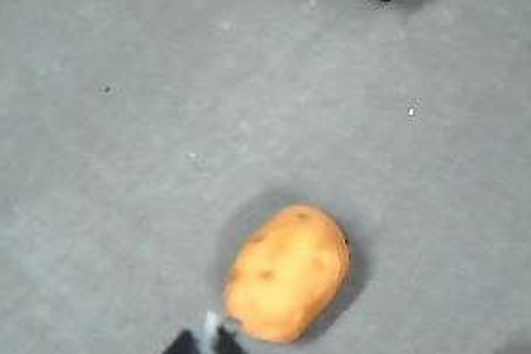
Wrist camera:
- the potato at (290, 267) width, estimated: 5.8 cm
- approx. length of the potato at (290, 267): 8.5 cm
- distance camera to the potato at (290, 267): 47.0 cm
